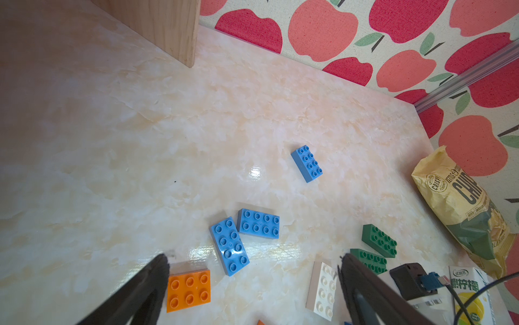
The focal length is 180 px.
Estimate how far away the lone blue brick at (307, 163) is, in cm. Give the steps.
Actual size ≈ 6.4 cm
Edges: (298, 148), (316, 178)
Size in pixels = √((316 - 298)² + (178 - 148)²) = 35 px
Distance from the camera = focal length × actual size / size in pixels = 180 × 6.4 / 35 = 32.9 cm
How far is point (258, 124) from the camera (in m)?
0.370
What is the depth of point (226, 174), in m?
0.304
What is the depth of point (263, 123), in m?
0.377
